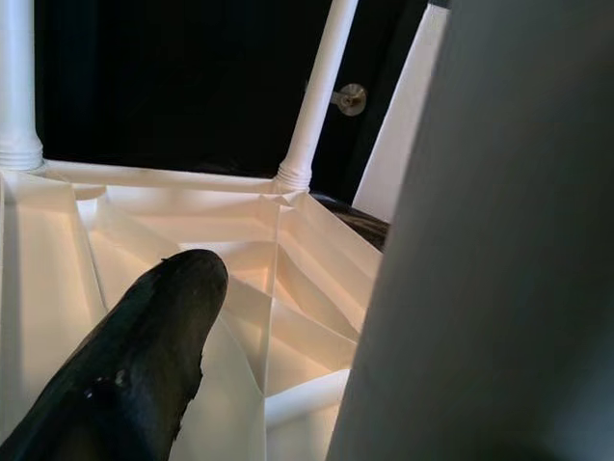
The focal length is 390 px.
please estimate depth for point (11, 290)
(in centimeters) 26.6 centimeters.
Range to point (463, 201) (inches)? 2.0 inches.
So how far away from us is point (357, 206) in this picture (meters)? 0.702 meters.
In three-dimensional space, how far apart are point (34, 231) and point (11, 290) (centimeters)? 7.8 centimeters.
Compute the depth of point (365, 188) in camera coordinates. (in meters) 0.688 meters.
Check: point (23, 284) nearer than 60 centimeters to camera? Yes.
